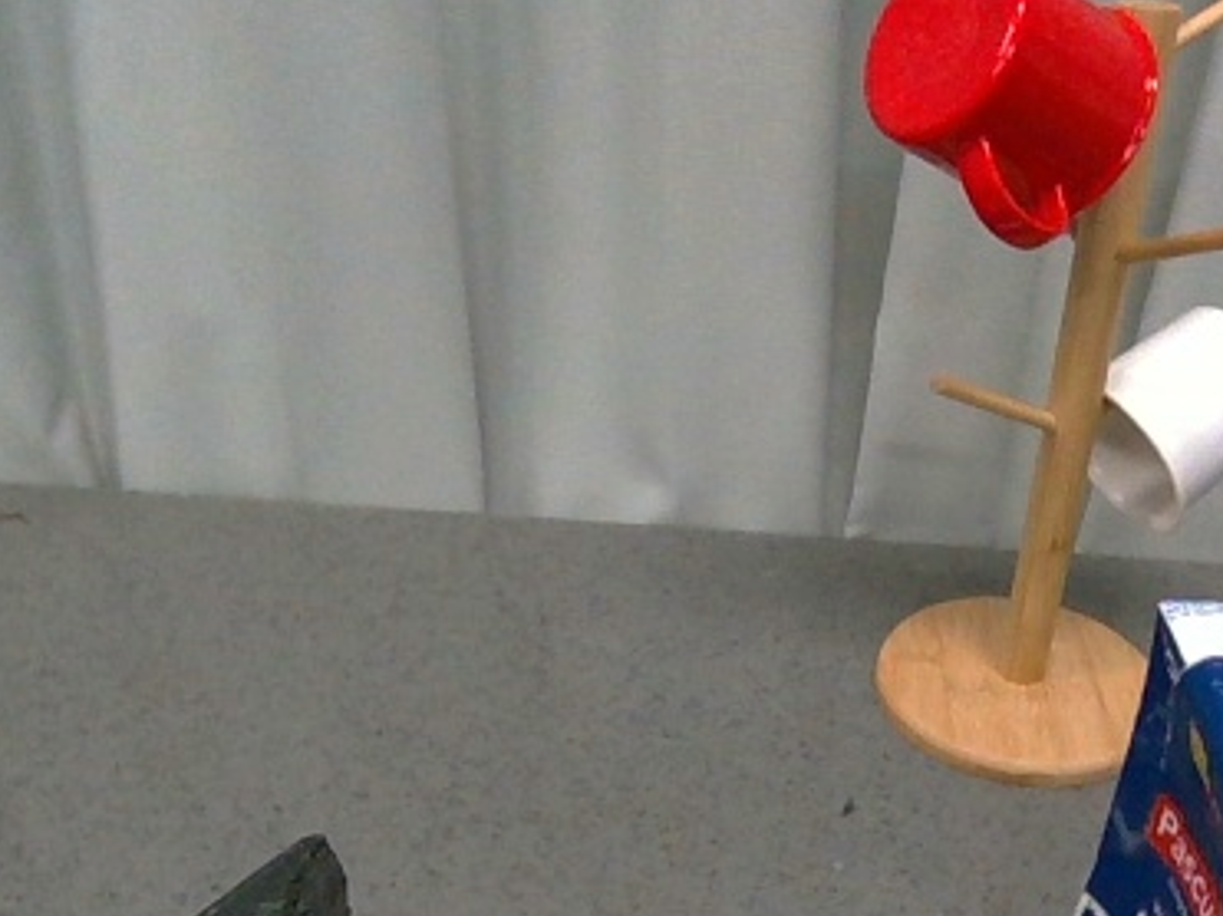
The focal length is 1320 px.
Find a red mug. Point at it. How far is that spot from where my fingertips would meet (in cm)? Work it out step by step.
Where the fingertips would meet: at (897, 889), depth ≈ 10.2 cm
Red mug: at (1016, 84), depth ≈ 39.6 cm
Forward = object depth - fingertip depth = 39.6 - 10.2 = 29.4 cm
Right of the fingertips ≈ 6.6 cm
Down from the fingertips ≈ -19.0 cm
Total distance = √(forward² + right² + down²) = √(29.4² + 6.6² + (-19.0)²) = 35.6 cm
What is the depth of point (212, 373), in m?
0.691
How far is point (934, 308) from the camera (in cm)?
63.9
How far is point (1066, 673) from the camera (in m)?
0.604
